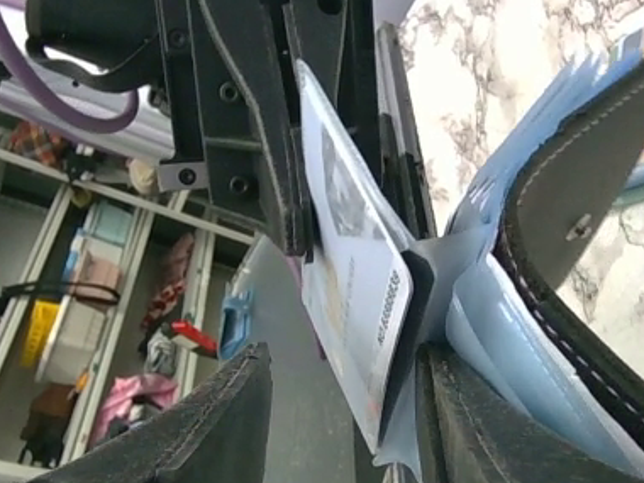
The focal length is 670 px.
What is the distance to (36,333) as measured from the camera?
2.351 meters

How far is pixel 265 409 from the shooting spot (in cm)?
14.2

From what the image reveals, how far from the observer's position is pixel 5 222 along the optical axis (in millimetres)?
2784

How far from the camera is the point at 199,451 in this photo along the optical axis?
90 mm

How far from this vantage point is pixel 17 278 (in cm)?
261.9

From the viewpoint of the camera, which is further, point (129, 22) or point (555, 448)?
point (129, 22)

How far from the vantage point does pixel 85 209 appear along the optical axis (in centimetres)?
287.9

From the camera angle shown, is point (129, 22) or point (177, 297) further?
point (177, 297)

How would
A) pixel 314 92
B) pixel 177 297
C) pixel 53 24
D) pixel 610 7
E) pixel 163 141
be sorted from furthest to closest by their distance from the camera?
pixel 177 297 > pixel 163 141 > pixel 610 7 > pixel 53 24 > pixel 314 92

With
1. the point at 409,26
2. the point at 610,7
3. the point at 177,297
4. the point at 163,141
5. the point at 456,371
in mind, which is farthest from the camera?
the point at 177,297

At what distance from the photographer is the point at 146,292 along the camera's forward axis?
2.963 metres

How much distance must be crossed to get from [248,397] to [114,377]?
2469mm

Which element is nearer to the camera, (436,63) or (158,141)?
(436,63)

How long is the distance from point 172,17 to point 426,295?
0.465ft

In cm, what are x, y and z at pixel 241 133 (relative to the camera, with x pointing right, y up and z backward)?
(-2.6, 3.5, -21.9)

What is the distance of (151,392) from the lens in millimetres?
2345

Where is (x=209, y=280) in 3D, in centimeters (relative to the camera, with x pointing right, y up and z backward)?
(-49.8, -17.5, -300.3)

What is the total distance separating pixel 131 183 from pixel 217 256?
1.783 ft

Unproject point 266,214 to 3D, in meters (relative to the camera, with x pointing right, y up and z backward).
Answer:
(-0.016, 0.008, -0.197)

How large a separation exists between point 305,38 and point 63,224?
2.807 metres

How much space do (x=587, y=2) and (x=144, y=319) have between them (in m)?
2.708

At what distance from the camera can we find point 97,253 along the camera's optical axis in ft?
8.837

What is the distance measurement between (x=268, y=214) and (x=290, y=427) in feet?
1.789
